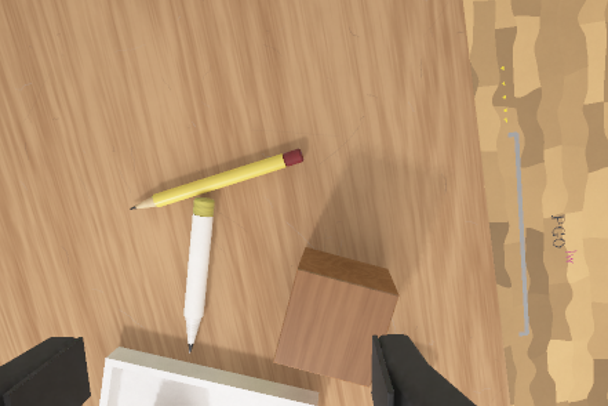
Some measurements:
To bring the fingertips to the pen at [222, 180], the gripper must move 3.1 centimeters to the left, 4.6 centimeters up and 13.7 centimeters forward.
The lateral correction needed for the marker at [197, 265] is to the left.
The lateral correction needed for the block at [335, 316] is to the right.
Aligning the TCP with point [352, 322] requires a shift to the right.
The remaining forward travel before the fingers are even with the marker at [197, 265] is 13.4 centimeters.
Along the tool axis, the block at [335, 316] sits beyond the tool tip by 8.9 centimeters.
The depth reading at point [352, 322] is 22.1 centimeters.
